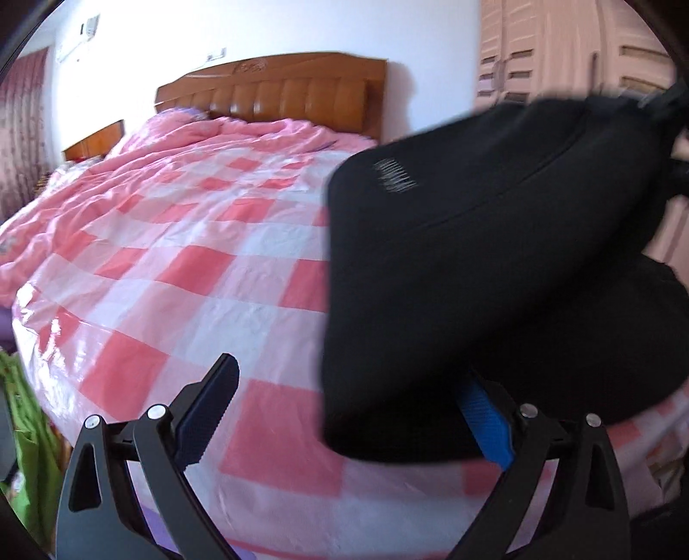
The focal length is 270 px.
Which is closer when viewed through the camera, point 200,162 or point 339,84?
point 200,162

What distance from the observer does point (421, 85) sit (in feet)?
4.34

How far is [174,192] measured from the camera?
0.33 metres

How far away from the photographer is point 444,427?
0.10m

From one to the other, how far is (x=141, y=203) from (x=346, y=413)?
0.39m

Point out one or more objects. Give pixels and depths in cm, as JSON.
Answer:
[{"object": "smooth pink checked bed cover", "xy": [181, 275], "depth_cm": 18.7}]

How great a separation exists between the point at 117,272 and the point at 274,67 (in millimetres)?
1729

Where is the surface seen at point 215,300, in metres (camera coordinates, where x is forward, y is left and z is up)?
(0.170, 0.088, -0.012)

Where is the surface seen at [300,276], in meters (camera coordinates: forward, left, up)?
(0.195, 0.032, 0.005)

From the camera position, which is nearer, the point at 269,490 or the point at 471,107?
the point at 269,490

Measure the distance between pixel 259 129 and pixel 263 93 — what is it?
44.1 centimetres

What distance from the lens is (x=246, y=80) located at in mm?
1277

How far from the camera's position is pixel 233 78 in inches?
49.92

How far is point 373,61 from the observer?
3.940 ft

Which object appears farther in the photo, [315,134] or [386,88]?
[386,88]

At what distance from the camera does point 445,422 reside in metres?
0.10

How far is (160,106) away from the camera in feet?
4.40

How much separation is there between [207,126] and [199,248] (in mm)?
1261
